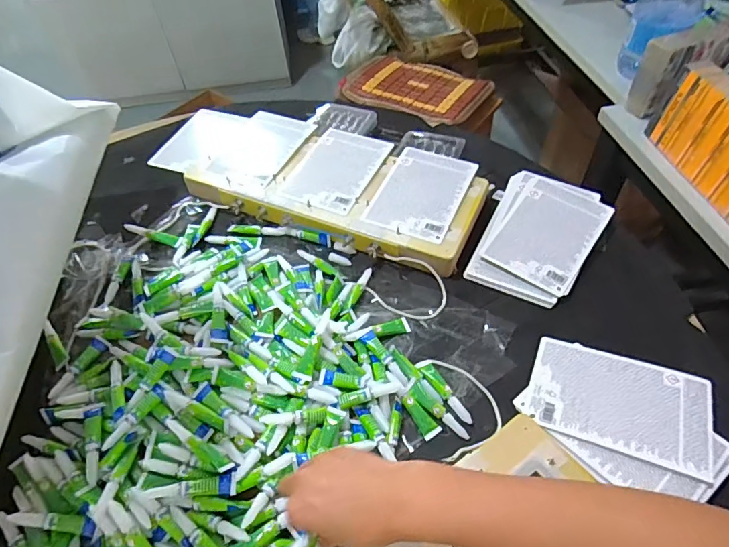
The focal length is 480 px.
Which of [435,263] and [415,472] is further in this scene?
[435,263]

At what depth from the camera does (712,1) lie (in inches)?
43.58

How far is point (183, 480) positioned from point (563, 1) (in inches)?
49.89

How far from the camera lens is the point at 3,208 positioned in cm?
43.7

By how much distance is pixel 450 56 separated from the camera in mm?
1460

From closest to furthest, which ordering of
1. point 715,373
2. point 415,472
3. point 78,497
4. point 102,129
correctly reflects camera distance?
point 415,472 < point 78,497 < point 715,373 < point 102,129

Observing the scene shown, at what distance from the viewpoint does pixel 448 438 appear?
1.626 feet

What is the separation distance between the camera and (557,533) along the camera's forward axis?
300 mm

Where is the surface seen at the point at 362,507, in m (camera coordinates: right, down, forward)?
(-0.001, 0.166, 0.340)

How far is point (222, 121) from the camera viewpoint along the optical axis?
0.811 metres

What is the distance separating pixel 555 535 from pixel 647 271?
0.419 m

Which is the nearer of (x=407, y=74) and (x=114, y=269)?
(x=114, y=269)

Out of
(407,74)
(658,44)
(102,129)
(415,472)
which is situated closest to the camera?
(415,472)

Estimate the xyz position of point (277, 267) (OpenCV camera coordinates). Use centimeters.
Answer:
(-11.4, -0.7, 62.5)

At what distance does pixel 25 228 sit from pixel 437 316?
438mm

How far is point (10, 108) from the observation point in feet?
1.730

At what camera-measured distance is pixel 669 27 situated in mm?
848

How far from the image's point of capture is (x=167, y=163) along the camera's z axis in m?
0.801

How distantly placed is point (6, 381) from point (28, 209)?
0.161 metres

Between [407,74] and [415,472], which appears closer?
[415,472]

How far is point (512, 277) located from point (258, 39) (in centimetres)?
207.3

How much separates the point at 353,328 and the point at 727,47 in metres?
0.756

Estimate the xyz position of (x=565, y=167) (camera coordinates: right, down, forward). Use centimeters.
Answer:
(70.5, -37.0, 167.8)
